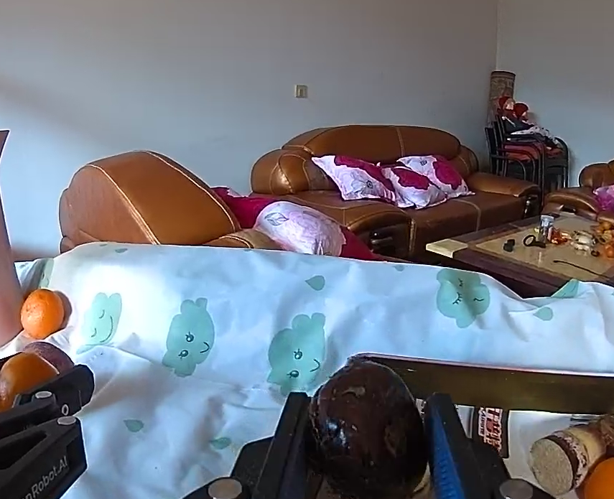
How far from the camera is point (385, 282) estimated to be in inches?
12.54

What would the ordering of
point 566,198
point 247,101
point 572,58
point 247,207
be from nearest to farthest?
1. point 247,207
2. point 247,101
3. point 566,198
4. point 572,58

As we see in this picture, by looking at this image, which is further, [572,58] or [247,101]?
[572,58]

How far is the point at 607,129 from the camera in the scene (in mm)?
3390

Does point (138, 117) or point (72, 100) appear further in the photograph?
point (138, 117)

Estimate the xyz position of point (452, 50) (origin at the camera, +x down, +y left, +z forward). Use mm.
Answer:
(-1908, -1297, 3707)

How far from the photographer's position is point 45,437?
0.368 ft

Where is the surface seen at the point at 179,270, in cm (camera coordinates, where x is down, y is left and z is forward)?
(1.6, 10.9, 36.8)

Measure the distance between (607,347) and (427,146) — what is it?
3.297 metres

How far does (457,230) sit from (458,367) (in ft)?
8.198

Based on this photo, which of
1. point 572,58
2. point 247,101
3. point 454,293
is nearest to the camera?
point 454,293

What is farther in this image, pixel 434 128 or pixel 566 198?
pixel 434 128

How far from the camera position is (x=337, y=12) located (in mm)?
2876

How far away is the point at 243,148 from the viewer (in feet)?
8.905

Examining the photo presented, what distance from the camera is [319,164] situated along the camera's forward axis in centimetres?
259.9

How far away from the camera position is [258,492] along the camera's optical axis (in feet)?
0.243

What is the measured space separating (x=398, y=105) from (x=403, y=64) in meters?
0.359

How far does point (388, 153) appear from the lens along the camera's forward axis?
3.043m

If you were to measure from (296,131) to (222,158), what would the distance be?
57.8 centimetres

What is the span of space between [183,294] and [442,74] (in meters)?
3.925

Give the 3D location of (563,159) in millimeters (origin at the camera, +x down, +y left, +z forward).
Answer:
(-937, -2438, 3701)

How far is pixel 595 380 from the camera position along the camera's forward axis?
210 mm

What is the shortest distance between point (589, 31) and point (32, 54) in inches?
178.35
